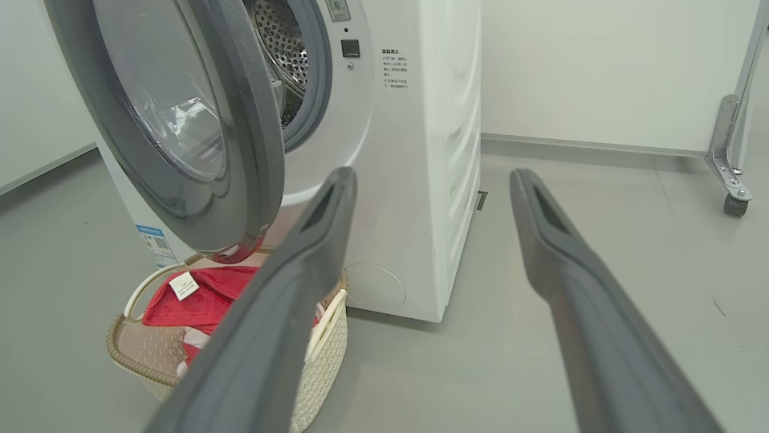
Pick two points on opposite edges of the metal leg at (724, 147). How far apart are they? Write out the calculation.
Physical size ~ 24.8 cm
Endpoints: (719, 109), (733, 214)
Size in the image = sqrt((733 - 719)**2 + (214 - 109)**2) = 106 px
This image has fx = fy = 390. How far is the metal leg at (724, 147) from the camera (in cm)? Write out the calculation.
Distance from the camera = focal length * physical size / size in the image = 390 * 24.8 / 106 = 91.2 cm
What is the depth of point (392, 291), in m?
0.63
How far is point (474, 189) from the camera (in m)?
0.92
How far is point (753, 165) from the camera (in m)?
1.03
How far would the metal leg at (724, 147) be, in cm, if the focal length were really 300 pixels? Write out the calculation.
Distance from the camera = focal length * physical size / size in the image = 300 * 24.8 / 106 = 70.2 cm
